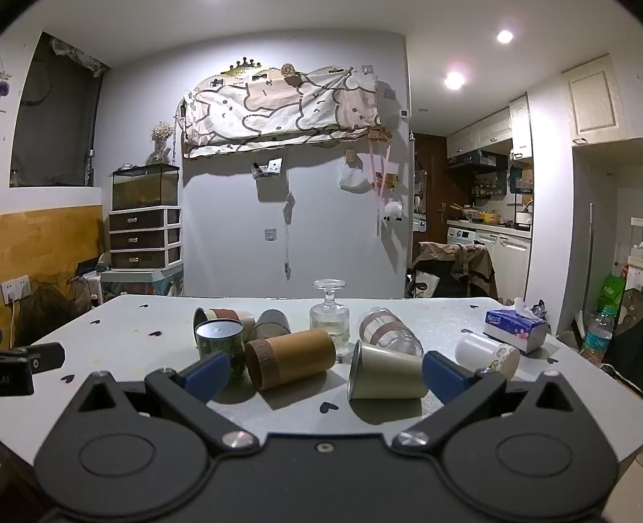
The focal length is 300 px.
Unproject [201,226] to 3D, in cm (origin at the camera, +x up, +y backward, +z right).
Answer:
(25.8, -135.8, -62.2)

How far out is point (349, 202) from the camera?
134.9cm

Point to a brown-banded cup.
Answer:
(219,314)

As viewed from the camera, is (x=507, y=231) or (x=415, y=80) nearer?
(x=415, y=80)

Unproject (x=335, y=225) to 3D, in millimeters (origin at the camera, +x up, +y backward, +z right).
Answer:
(251, -1374, 35)

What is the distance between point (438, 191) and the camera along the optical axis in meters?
3.34

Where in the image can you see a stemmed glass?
(330, 318)

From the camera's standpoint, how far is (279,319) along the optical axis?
494 millimetres

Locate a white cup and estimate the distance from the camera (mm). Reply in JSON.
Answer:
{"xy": [486, 354], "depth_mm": 389}

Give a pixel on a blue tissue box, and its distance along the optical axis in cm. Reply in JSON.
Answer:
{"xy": [517, 324], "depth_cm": 47.8}

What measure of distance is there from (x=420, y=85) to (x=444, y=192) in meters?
1.76

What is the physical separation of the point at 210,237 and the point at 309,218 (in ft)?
1.61

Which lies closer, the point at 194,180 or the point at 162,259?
the point at 162,259

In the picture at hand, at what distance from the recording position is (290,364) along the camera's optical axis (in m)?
0.39

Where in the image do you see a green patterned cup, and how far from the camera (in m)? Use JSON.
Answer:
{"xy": [220, 340], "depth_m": 0.383}

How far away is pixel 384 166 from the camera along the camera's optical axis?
1.30m

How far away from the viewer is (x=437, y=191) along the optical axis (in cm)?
334.2

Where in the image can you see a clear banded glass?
(388, 332)

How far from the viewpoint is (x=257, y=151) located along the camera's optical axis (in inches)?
50.12

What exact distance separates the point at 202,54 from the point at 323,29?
64.9 cm

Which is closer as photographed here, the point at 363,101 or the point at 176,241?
the point at 363,101

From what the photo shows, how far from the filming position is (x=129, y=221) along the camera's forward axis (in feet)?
3.68

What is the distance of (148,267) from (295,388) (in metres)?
1.09
